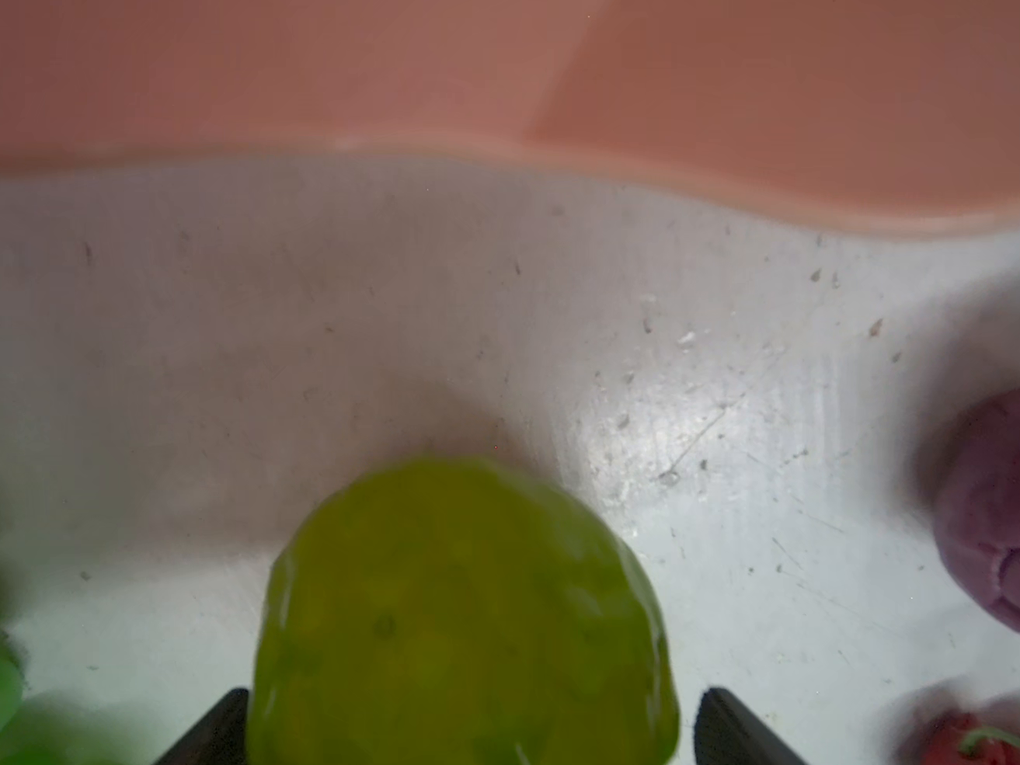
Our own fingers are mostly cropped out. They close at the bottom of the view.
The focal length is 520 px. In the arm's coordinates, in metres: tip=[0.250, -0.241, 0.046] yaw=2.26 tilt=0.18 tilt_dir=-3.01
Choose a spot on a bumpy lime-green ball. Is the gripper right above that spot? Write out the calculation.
Bumpy lime-green ball: pixel (464, 714)
Going straight down, the gripper lands at: (454, 591)
Offset right in the image ≈ -0.002 m
Offset up in the image ≈ 0.024 m (measured parallel to the ground, though from here the point appears below the landing spot)
Image right, in the arm's axes = (cos(yaw), sin(yaw)) = (cos(2.26), sin(2.26)) = (-0.636, 0.772)
Image up, in the arm's axes = (-sin(yaw), cos(yaw)) = (-0.772, -0.636)
Move = offset right × image right + offset up × image up = -0.002 × (-0.636, 0.772) + 0.024 × (-0.772, -0.636) = (-0.017, -0.017) m
Goal = tip + move = (0.250, -0.241) + (-0.017, -0.017) = (0.233, -0.258) m
Length of the move = √((-0.017)² + (-0.017)²) = 0.024 m
Lined up (within 0.02 m)? 0.024 ≥ 0.02, so no
